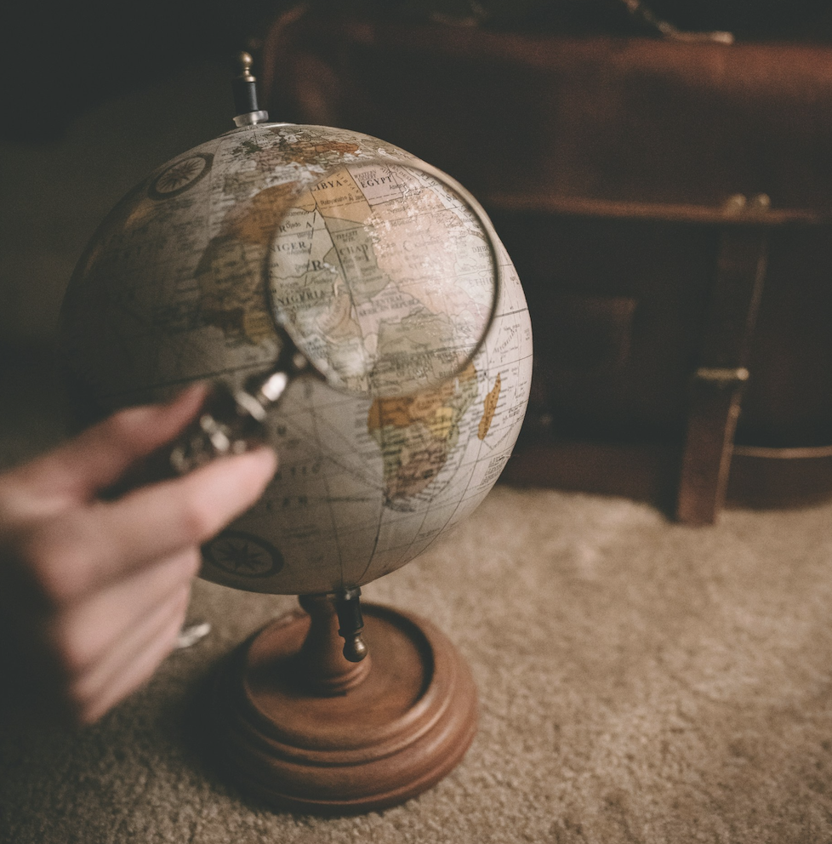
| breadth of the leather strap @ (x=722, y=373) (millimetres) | 32 |
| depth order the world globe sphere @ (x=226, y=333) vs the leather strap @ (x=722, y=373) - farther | leather strap |
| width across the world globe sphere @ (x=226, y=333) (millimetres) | 167 |
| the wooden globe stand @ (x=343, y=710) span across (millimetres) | 118 |
